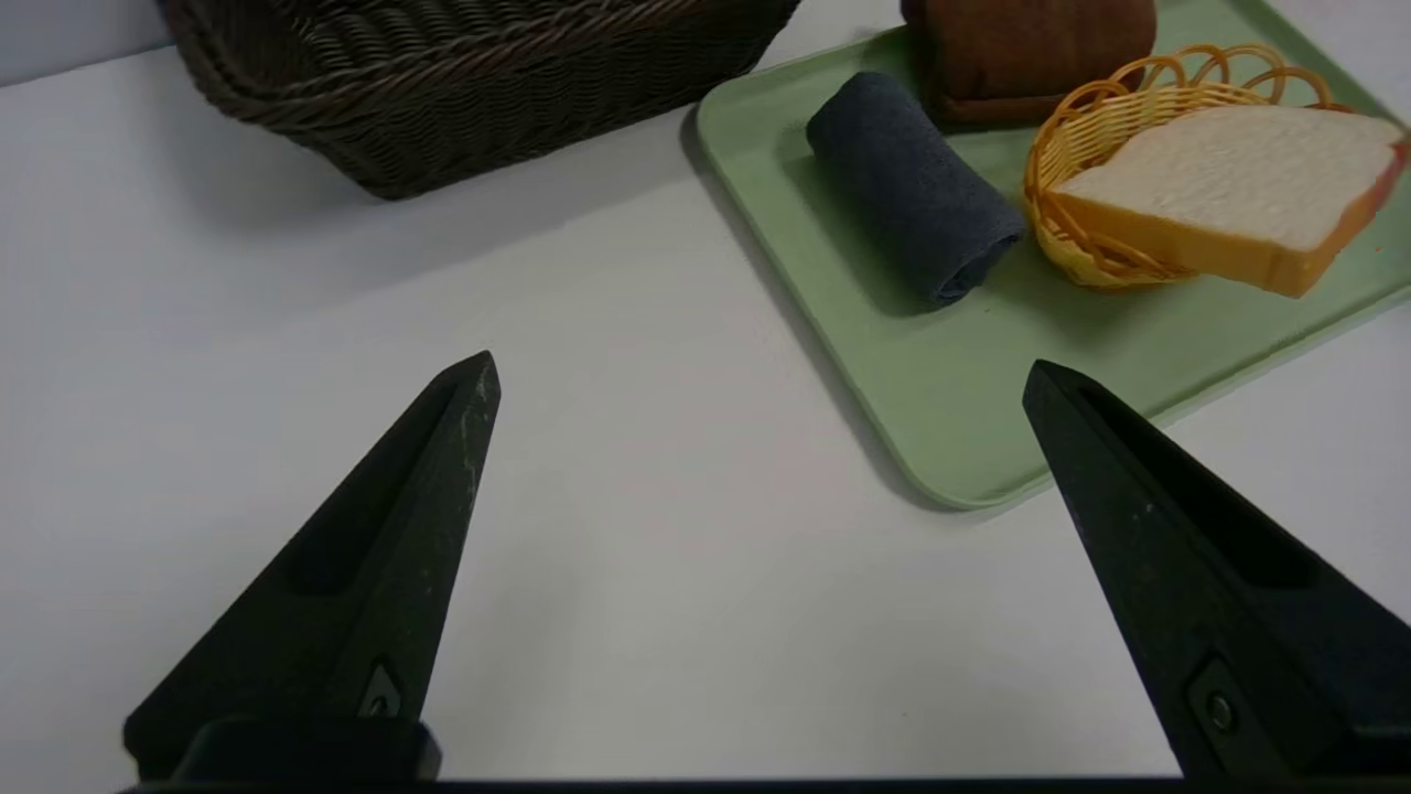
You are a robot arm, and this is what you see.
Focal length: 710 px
Is the width of the dark grey towel at (943, 222) above 0.04m? Answer yes or no.
Yes

Find the depth of the brown cloth at (1011, 51). I need it in metres. Reply in plain English.
Maybe 0.364m.

What's the range from the camera to the dark grey towel at (943, 222) (metres)? Reply in plain English.
The dark grey towel at (943, 222) sits about 0.319m away.

How long is the dark grey towel at (943, 222) from one end to the other (metres)? Reply in plain English.
close to 0.116m

What's the z-distance of the green tray at (1169, 343) from the camera (metres)? Reply in plain English.
I'd say 0.352m.

